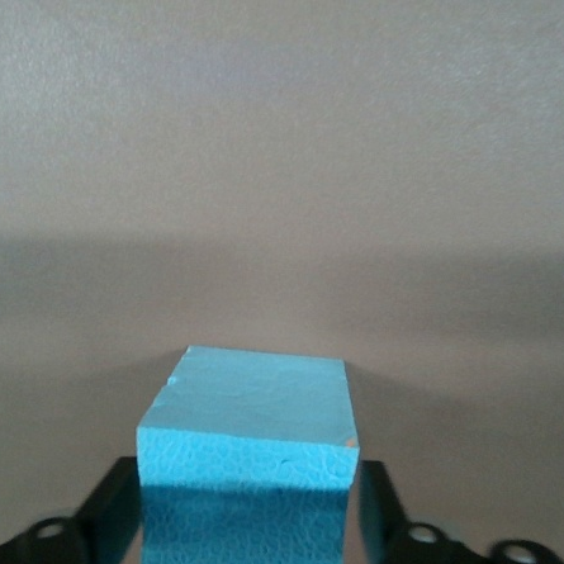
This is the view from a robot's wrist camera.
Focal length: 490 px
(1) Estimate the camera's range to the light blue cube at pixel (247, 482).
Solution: 0.124 m
